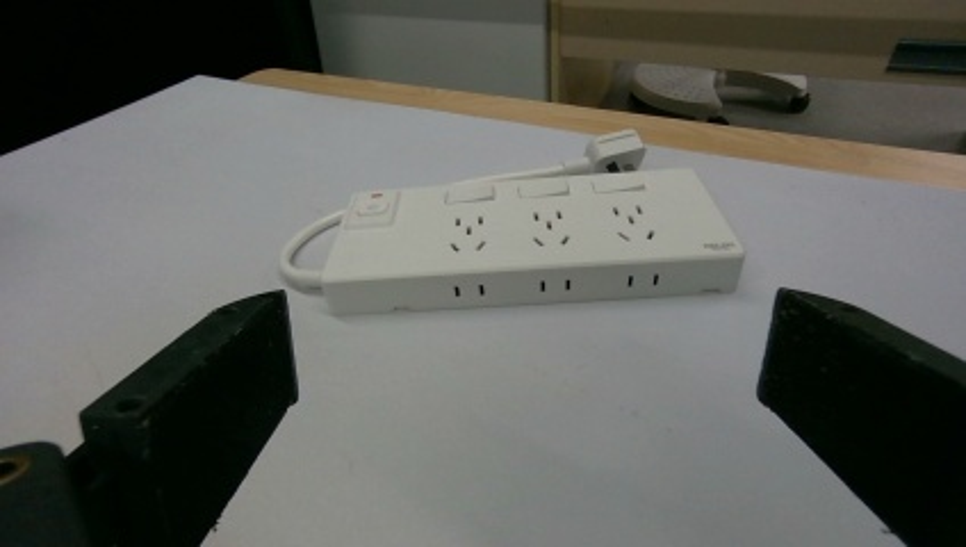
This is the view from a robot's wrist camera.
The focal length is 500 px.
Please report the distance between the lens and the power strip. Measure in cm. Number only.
25.7
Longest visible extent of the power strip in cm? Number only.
20.9
